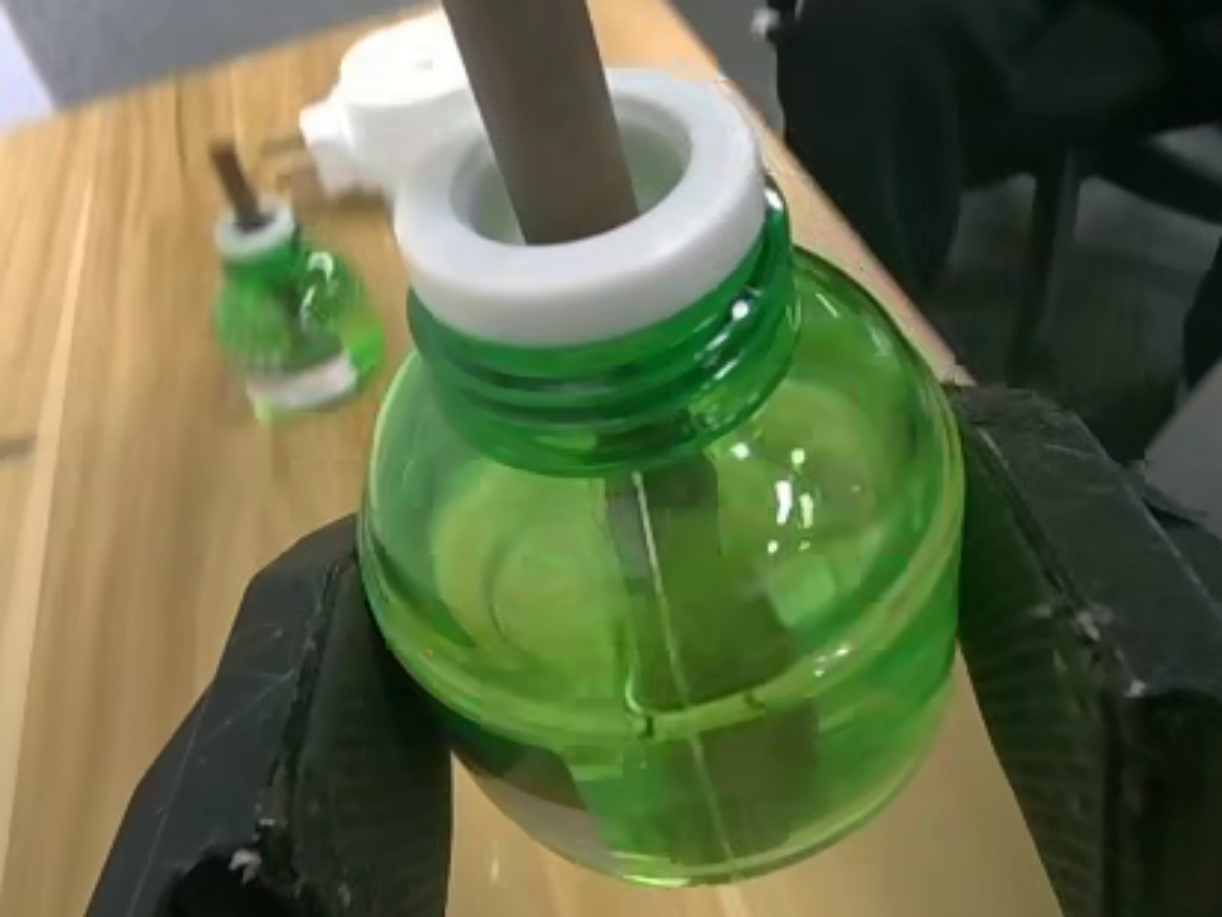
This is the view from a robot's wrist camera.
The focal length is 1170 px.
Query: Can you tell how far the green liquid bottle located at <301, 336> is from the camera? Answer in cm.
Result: roughly 30.9 centimeters
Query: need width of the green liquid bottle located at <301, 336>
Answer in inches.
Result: roughly 1.6 inches
